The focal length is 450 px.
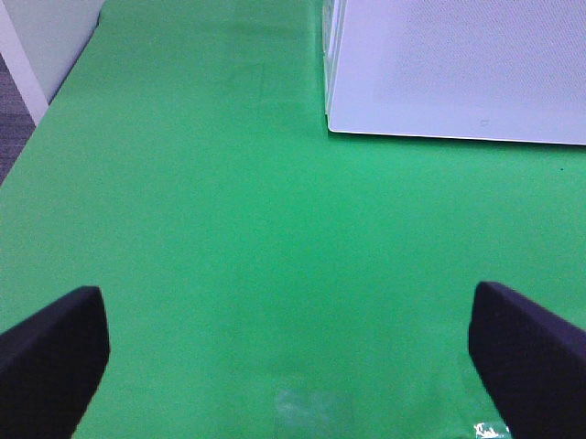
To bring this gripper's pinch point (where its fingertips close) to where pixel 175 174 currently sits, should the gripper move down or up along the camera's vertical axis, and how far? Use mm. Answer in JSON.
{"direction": "up", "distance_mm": 60}

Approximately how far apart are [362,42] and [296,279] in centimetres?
23.8

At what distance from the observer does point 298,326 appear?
15.28 inches

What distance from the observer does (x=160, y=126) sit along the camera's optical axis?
0.560 meters

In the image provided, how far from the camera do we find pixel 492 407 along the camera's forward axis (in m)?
0.350

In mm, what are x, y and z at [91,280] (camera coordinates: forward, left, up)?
(412, 181, -73)

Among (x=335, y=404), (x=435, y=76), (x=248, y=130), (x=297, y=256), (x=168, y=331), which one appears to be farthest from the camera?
(x=248, y=130)

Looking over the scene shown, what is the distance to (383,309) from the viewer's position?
1.321ft

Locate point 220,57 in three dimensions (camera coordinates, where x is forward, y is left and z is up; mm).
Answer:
(670, 105, 211)

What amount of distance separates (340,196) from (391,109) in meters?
0.117

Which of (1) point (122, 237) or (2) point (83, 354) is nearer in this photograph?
(2) point (83, 354)

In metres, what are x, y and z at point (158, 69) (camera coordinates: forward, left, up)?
(0.644, 0.188, 0.184)

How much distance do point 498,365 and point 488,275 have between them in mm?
352

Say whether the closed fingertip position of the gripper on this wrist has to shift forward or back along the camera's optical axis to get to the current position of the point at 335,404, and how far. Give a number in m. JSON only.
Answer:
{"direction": "forward", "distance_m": 0.226}

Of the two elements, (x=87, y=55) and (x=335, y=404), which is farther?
(x=87, y=55)

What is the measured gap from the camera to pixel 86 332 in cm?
10.8

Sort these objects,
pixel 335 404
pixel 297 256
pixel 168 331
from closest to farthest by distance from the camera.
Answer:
pixel 335 404 → pixel 168 331 → pixel 297 256

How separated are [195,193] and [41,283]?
0.166 metres

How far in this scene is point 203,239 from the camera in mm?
447

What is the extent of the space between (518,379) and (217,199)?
40.5 cm

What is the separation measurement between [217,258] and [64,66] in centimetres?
39.9

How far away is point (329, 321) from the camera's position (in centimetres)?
39.3

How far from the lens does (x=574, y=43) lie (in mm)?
452

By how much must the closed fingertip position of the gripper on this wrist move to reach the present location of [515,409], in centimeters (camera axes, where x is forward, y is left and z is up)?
(-1.8, -5.1, -1.6)

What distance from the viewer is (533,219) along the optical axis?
479mm

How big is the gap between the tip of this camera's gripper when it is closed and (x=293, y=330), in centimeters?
27.7

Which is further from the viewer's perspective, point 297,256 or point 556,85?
point 556,85
